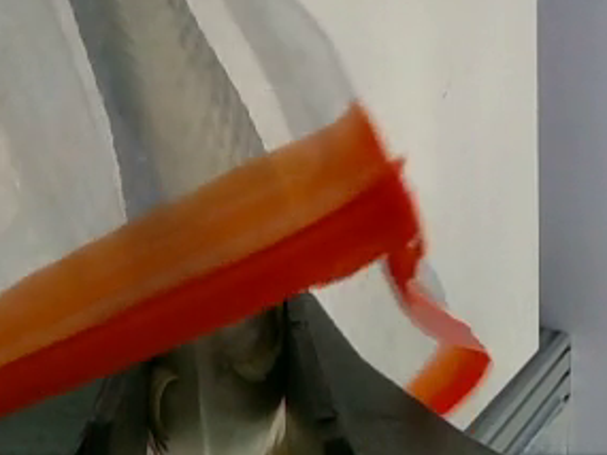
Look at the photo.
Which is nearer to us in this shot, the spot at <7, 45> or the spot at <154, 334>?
The spot at <154, 334>
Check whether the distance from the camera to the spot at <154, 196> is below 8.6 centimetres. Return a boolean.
False
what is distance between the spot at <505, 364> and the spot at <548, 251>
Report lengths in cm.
16.0 centimetres
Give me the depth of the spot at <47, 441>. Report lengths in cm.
7.7 centimetres
